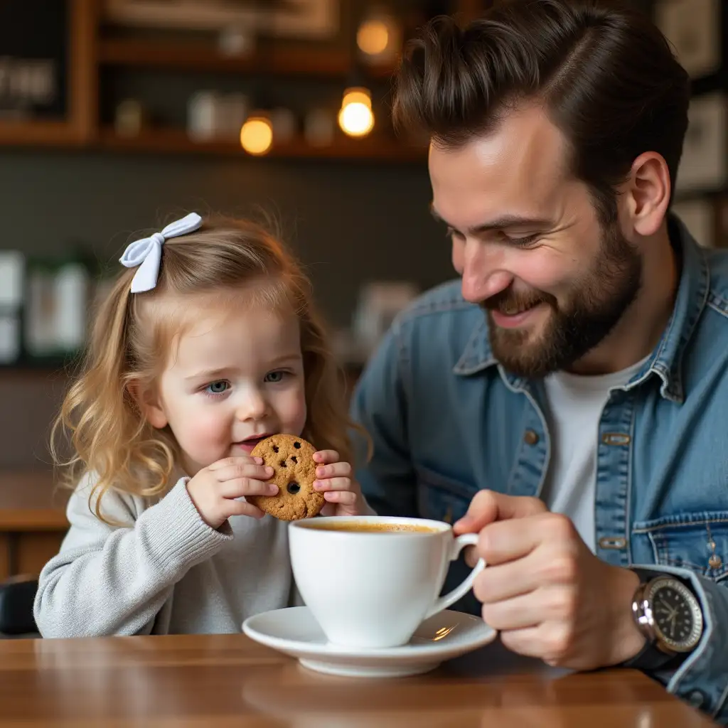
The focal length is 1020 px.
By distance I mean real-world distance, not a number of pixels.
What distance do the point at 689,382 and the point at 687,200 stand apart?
2.95m

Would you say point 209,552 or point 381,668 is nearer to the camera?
point 381,668

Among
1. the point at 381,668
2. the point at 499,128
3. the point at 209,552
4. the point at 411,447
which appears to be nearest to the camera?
the point at 381,668

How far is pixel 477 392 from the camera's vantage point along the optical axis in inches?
69.1

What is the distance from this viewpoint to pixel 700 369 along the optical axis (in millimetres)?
1568

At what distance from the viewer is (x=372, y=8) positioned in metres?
4.26

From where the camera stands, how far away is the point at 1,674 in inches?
35.2

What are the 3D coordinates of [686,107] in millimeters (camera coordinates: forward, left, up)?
(1647, -520, 414)

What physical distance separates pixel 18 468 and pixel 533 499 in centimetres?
228

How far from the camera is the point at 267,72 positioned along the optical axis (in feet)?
13.6

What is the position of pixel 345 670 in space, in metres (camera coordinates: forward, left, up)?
(0.91, 0.02, -0.27)

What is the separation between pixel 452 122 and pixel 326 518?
0.71 meters

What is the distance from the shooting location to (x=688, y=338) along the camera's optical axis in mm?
1591

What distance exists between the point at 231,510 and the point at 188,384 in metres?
0.26

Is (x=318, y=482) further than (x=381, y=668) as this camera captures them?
Yes

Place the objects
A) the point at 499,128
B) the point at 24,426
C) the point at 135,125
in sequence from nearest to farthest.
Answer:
the point at 499,128 < the point at 24,426 < the point at 135,125

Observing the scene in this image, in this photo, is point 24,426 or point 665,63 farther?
point 24,426

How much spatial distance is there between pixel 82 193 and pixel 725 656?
358 cm

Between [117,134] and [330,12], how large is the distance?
100 cm

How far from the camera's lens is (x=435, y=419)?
1787 mm

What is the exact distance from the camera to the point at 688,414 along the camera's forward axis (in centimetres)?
153

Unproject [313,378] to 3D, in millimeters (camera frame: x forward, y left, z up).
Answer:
(1632, 80, -23)

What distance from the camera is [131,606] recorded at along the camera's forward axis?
1.21 m
